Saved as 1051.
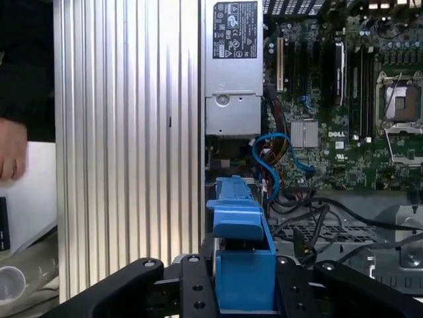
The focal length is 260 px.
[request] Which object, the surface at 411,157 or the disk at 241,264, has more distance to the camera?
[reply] The surface at 411,157
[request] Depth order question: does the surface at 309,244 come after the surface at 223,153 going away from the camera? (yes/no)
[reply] No
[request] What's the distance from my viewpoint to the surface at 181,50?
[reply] ~46.3 cm
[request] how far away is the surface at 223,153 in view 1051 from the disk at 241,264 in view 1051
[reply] ~33.3 cm
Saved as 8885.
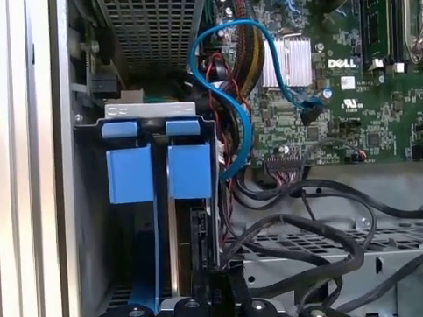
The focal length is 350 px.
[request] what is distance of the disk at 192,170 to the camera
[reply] ~17.0 cm
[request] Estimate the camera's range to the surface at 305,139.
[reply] ~32.1 cm
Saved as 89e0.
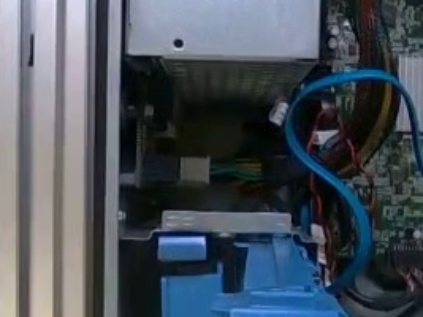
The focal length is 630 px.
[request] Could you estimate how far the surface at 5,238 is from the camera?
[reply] ~36.5 cm
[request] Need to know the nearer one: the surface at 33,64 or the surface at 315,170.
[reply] The surface at 315,170
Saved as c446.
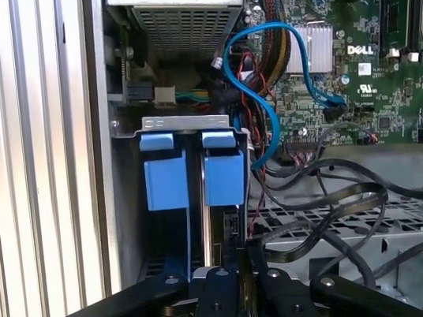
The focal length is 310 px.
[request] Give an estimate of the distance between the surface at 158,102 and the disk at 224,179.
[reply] ~7.3 cm
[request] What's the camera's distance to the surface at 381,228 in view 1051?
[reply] ~37.2 cm
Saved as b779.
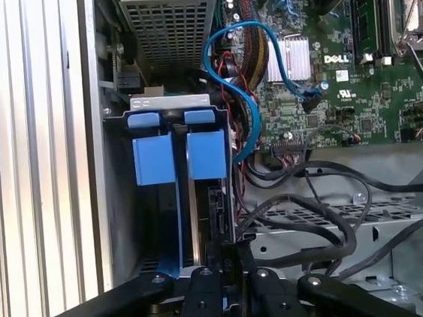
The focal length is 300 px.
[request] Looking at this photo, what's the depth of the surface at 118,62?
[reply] ~18.2 cm
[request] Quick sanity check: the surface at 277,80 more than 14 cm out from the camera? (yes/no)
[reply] Yes
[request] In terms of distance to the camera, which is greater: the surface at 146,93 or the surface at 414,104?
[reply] The surface at 414,104
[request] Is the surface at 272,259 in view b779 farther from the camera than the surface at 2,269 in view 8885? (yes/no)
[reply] No
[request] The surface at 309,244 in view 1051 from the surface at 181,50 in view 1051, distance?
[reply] ~37.7 cm
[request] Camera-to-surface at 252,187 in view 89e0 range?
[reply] ~29.6 cm
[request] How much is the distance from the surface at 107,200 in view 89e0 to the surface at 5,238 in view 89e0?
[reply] ~19.2 cm
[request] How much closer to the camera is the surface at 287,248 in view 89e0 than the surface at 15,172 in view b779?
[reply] 9.8 cm
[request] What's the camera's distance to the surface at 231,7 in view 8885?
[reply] ~25.5 cm
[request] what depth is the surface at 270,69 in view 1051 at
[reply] ~42.9 cm
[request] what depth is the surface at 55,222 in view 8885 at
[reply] ~30.4 cm
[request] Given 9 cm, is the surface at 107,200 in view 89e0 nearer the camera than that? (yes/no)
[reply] No
